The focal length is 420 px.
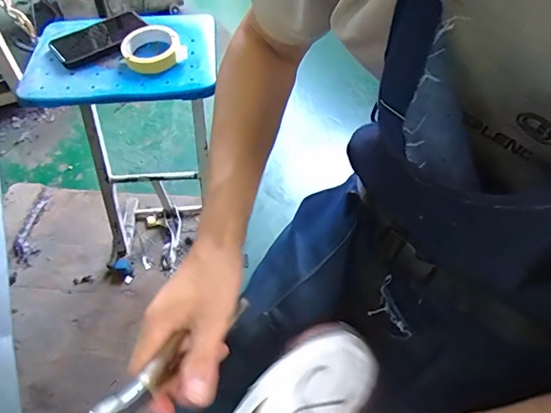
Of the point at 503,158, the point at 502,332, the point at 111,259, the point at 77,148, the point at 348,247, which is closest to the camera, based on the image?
the point at 503,158

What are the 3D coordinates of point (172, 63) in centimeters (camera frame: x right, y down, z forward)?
(-17.6, -24.6, 70.8)

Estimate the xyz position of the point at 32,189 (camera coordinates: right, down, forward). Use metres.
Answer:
(-0.680, -0.049, 1.139)

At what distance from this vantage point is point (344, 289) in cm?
42.0

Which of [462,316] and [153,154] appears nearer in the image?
[462,316]

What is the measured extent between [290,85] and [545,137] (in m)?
0.278

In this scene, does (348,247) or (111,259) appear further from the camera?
(111,259)

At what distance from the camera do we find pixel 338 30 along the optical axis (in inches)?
12.60

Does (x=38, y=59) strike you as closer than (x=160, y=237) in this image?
Yes

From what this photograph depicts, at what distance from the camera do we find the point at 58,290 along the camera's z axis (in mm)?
982

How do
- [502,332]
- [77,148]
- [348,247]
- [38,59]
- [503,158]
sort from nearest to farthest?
[503,158] → [502,332] → [348,247] → [38,59] → [77,148]

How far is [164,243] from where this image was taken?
1067 millimetres

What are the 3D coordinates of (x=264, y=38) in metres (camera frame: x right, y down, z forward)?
(-0.013, -0.182, 0.449)

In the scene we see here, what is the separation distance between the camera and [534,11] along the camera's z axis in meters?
0.219

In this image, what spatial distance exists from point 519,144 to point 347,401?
0.241 m

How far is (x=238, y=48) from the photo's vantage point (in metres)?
0.448

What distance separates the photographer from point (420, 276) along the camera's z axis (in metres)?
0.390

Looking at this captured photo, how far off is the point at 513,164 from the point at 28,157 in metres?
1.548

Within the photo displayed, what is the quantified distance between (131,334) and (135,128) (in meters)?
0.812

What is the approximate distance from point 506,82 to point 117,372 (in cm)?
89.6

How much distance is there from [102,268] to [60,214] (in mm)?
219

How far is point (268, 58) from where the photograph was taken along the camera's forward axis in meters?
0.452

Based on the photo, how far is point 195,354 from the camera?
0.321 m
